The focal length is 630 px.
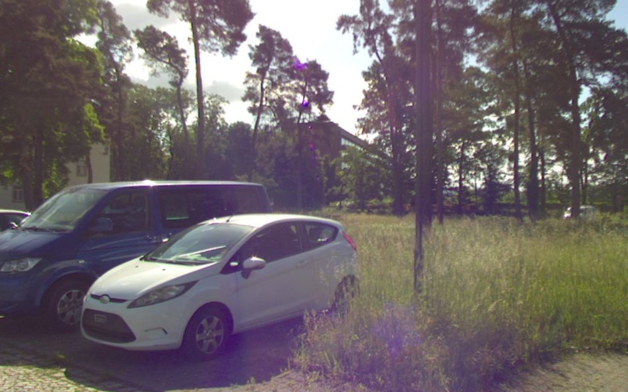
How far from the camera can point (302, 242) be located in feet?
26.2

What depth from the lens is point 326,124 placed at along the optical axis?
2632 inches

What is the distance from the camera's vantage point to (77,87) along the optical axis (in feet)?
108

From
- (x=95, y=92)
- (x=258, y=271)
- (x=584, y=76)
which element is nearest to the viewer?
(x=258, y=271)

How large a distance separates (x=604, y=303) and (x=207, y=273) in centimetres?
496

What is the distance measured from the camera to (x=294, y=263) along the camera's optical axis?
7.62 metres

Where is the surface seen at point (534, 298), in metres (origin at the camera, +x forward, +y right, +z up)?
(7.65, 2.68, -1.21)

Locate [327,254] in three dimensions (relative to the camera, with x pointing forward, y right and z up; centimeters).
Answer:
(817, 18, -75)

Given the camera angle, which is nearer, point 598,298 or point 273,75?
point 598,298

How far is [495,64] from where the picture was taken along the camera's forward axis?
4862 centimetres

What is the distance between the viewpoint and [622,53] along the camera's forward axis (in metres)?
41.5

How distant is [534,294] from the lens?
764 cm

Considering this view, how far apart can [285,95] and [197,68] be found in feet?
114

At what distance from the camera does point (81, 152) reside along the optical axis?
1697 inches

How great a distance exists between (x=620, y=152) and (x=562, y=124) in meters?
9.07

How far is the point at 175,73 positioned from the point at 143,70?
4996 mm

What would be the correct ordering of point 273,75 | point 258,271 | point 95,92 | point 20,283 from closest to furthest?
point 258,271
point 20,283
point 95,92
point 273,75

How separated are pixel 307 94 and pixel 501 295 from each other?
60968mm

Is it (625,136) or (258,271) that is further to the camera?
(625,136)

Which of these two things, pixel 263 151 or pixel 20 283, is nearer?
pixel 20 283

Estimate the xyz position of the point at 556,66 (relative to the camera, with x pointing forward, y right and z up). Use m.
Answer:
(50.73, 19.68, 10.24)

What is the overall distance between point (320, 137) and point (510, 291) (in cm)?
6294

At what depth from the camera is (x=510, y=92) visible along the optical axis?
2047 inches
